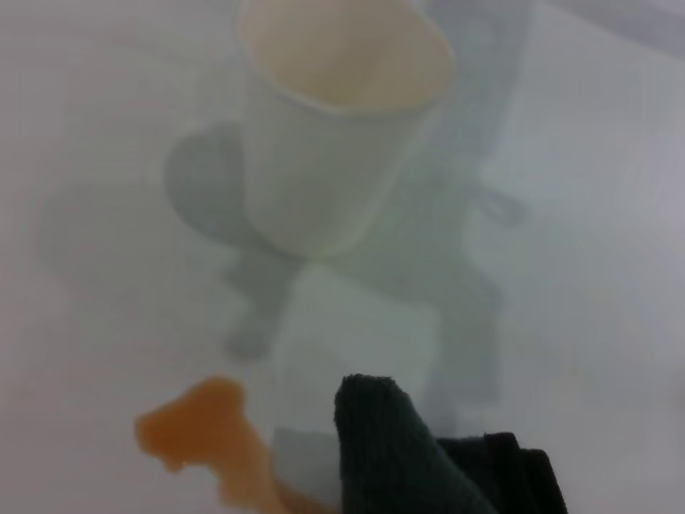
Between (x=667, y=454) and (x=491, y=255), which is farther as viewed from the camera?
(x=491, y=255)

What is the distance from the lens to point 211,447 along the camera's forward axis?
200mm

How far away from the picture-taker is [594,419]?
0.237 meters

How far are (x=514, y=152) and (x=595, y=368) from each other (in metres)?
0.117

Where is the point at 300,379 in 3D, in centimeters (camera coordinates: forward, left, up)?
(22.0, 1.2, -4.0)

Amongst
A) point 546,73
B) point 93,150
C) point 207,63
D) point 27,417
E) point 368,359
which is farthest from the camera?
point 546,73

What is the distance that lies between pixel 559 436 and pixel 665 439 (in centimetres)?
4.2

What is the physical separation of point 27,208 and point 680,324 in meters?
0.261

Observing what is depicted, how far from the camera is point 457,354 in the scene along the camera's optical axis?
0.240m

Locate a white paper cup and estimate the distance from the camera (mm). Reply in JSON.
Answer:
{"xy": [333, 140], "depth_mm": 197}

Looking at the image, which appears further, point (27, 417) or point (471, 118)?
point (471, 118)

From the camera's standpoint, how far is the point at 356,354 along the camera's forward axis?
0.231m

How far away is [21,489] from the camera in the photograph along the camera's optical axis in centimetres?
18.1

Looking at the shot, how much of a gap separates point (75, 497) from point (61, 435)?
1.9cm

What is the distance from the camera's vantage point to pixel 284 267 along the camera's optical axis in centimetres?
24.7

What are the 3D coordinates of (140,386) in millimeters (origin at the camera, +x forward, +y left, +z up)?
(207, 61, -40)

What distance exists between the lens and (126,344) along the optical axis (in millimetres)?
214

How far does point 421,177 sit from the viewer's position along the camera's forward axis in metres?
0.295

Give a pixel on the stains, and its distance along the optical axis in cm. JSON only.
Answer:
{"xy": [209, 429], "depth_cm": 20.3}
